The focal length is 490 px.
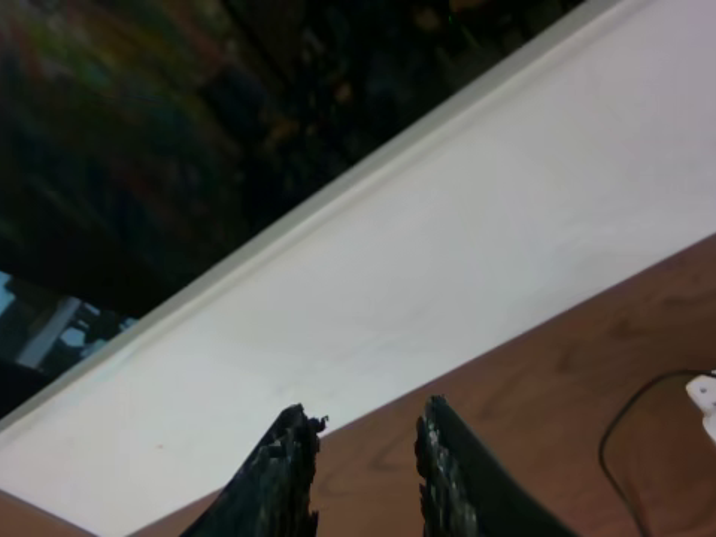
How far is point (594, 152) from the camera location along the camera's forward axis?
62.3 centimetres

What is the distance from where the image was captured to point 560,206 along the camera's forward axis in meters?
0.662

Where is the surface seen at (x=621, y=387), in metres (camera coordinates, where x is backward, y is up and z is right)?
(-0.629, -0.153, 0.340)

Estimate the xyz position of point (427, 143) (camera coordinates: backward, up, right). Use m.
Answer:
(-0.614, 0.158, 0.088)

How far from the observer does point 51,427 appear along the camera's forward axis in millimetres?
860

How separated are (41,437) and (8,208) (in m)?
0.422

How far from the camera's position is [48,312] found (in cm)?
79.3

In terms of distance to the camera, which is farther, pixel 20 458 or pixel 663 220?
pixel 20 458

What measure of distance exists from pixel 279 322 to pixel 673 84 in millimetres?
608

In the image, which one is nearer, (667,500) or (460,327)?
(667,500)

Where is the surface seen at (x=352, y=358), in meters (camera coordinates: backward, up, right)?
(-0.793, -0.147, -0.009)

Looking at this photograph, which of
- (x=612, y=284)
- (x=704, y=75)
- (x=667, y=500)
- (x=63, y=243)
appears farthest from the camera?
(x=63, y=243)

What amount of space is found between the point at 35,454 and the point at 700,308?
3.710 feet

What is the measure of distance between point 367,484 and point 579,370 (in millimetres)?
367

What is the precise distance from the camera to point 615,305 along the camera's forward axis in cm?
71.9

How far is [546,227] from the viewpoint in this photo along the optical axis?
67.8cm

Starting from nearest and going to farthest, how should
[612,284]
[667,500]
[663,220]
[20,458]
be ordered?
[667,500] → [663,220] → [612,284] → [20,458]

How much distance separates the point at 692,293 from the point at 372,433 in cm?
52.9

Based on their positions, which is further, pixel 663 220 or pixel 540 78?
pixel 663 220

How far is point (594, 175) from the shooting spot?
2.099 ft

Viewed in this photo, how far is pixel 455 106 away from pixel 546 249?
247 mm

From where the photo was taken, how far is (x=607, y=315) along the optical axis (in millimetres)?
714

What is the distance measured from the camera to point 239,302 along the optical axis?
72.5 centimetres
